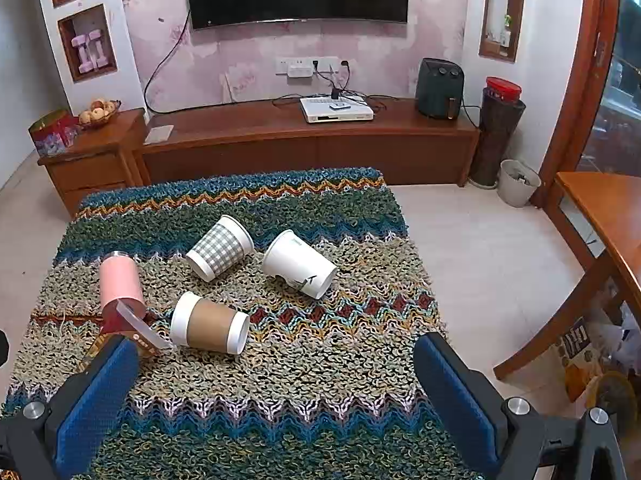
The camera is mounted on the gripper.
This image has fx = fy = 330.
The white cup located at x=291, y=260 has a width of 5.9 centimetres.
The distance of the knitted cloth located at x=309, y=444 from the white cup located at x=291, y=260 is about 23.4 centimetres.
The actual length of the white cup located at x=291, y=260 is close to 9.4 centimetres.
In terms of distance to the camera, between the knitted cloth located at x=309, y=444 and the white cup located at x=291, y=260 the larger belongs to the white cup.
